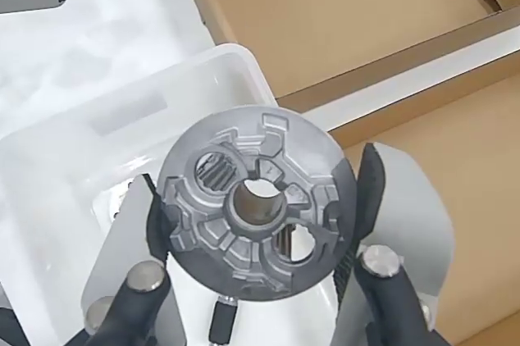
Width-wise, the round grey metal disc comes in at 5.3 cm.
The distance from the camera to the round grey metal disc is 11.1 cm.
